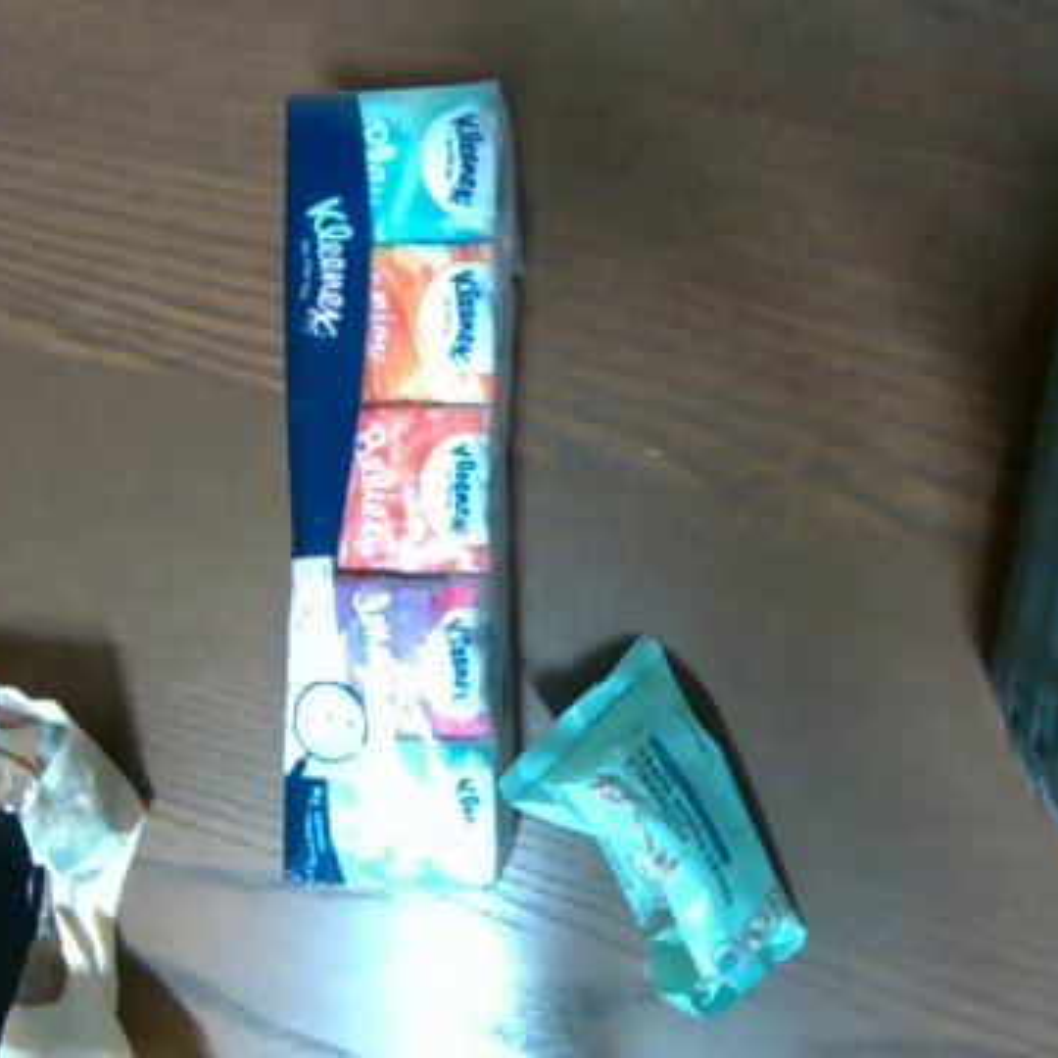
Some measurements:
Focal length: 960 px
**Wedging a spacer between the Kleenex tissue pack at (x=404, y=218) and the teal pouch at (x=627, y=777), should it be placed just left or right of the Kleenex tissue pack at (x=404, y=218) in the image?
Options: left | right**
right

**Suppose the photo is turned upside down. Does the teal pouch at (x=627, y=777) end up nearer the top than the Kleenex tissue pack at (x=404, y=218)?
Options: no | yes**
yes

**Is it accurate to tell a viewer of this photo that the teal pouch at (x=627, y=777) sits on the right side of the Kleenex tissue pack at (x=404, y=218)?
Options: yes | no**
yes

